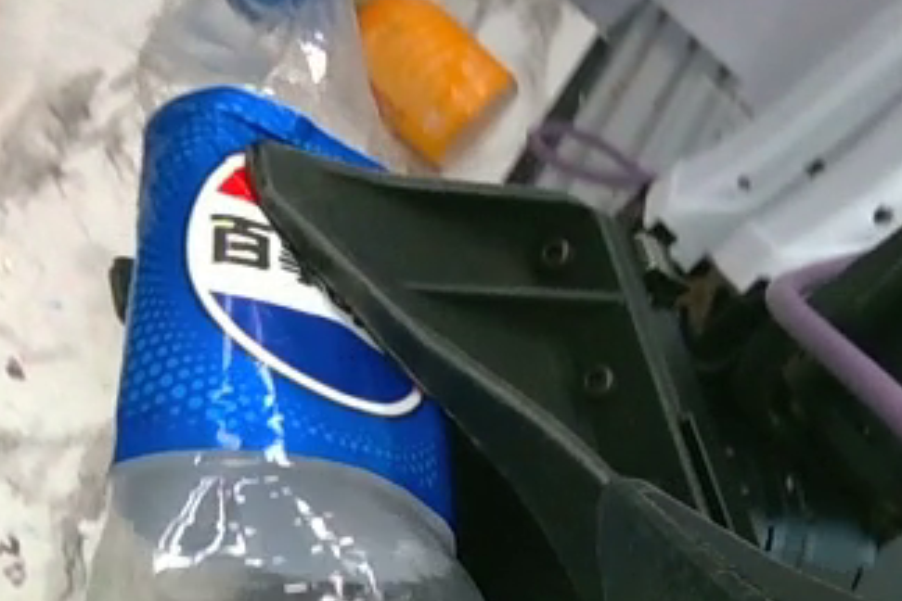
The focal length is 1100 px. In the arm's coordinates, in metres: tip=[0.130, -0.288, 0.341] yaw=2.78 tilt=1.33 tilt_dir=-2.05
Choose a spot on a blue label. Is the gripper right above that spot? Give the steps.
Blue label: at (246, 363)
Where the gripper would land: (251, 517)
Gap right in the picture ≈ 0.001 m
Gap up in the picture ≈ 0.026 m
Picture right, in the arm's axes = (cos(yaw), sin(yaw)) = (cos(2.78), sin(2.78)) = (-0.935, 0.354)
Picture up, in the arm's axes = (-sin(yaw), cos(yaw)) = (-0.354, -0.935)
Move = gap right × picture right + gap up × picture up = 0.001 × (-0.935, 0.354) + 0.026 × (-0.354, -0.935) = (-0.010, -0.024) m
Goal = tip + move = (0.130, -0.288) + (-0.010, -0.024) = (0.120, -0.312) m
Distance to move = √((-0.010)² + (-0.024)²) = 0.026 m
Lined up (within 0.02 m)? 0.026 ≥ 0.02, so no
